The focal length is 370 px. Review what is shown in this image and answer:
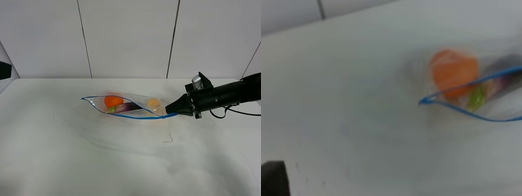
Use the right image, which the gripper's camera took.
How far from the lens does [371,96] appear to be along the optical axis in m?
0.56

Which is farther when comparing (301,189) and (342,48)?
(342,48)

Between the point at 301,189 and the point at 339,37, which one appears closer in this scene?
the point at 301,189

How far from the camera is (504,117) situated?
52.8 cm

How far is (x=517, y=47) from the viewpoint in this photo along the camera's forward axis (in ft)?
2.03

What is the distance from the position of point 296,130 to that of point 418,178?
0.611 feet

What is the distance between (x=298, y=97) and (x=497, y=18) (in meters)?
0.38

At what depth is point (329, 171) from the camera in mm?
483

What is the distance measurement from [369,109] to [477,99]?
163 millimetres

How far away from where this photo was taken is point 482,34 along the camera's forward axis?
2.115ft

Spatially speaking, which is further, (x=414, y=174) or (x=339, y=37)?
(x=339, y=37)

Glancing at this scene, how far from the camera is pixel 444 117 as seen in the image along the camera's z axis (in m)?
0.53

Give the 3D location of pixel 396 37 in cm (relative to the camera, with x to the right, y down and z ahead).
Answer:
(0.9, -10.7, 65.3)

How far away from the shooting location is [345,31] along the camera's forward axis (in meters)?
0.68

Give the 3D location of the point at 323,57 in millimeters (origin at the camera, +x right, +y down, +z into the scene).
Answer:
(-115, -69, 634)

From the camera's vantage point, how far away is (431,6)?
703mm

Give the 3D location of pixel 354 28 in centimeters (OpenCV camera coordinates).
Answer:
(-6.8, -12.8, 68.1)

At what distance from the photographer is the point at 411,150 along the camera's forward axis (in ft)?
1.64

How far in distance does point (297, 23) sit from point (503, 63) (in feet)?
1.26

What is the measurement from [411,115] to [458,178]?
11.6 cm
